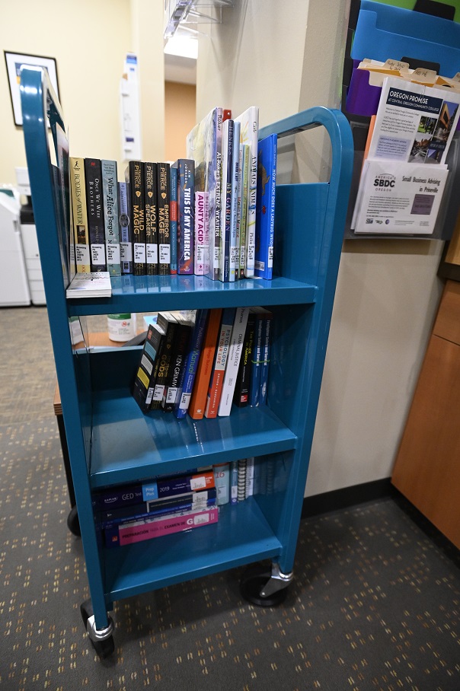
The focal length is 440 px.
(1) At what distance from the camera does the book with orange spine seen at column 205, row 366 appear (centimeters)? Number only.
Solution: 93.2
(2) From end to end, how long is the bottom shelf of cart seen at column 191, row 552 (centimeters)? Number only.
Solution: 38.9
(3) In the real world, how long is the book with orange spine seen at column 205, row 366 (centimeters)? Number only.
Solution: 24.1
